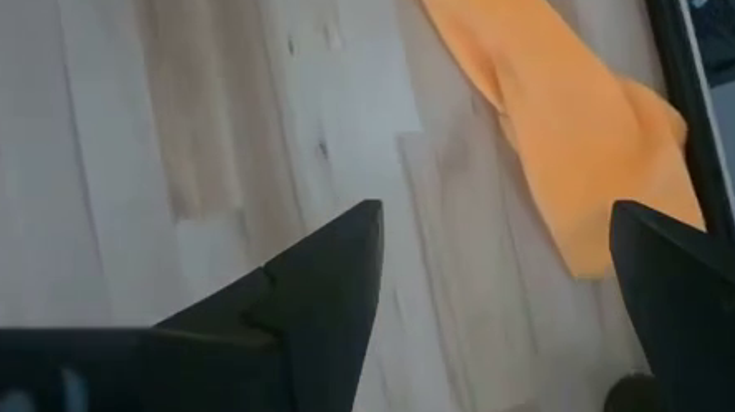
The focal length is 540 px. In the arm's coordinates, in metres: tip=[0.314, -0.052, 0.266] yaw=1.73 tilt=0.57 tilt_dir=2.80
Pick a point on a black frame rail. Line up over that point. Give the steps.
Black frame rail: at (669, 75)
Going straight down, the gripper lands at: (344, 206)
Offset right in the picture ≈ 0.276 m
Offset up in the picture ≈ 0.112 m
Picture right, in the arm's axes = (cos(yaw), sin(yaw)) = (cos(1.73), sin(1.73)) = (-0.159, 0.987)
Picture up, in the arm's axes = (-sin(yaw), cos(yaw)) = (-0.987, -0.159)
Move = offset right · picture right + offset up · picture up = 0.276 · (-0.159, 0.987) + 0.112 · (-0.987, -0.159) = (-0.154, 0.255) m
New position = tip + move = (0.314, -0.052) + (-0.154, 0.255) = (0.160, 0.203) m
Distance to move = √((-0.154)² + 0.255²) = 0.298 m
Lined up already (within 0.02 m)? 0.298 ≥ 0.02, so no
